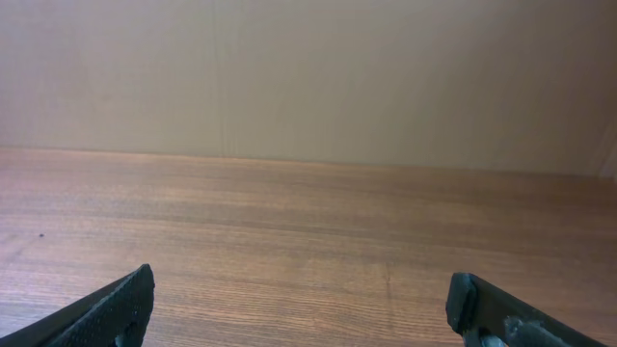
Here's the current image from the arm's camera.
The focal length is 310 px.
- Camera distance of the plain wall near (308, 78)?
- roughly 0.565 m
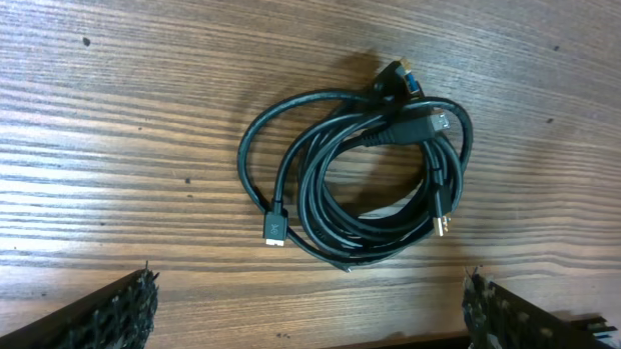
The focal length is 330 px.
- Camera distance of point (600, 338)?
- roughly 0.407 m
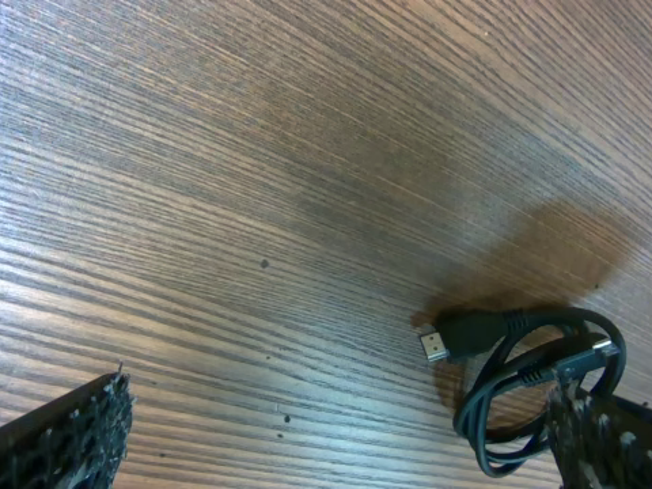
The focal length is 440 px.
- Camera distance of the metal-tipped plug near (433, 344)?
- roughly 0.210 m
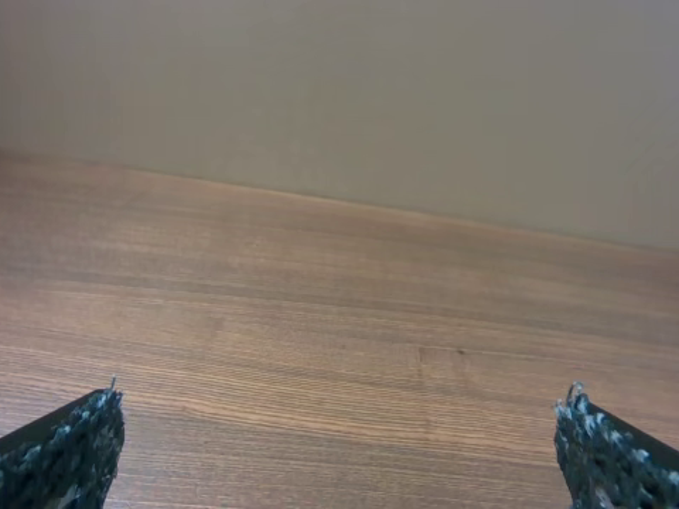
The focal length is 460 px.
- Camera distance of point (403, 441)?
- roughly 0.299 m
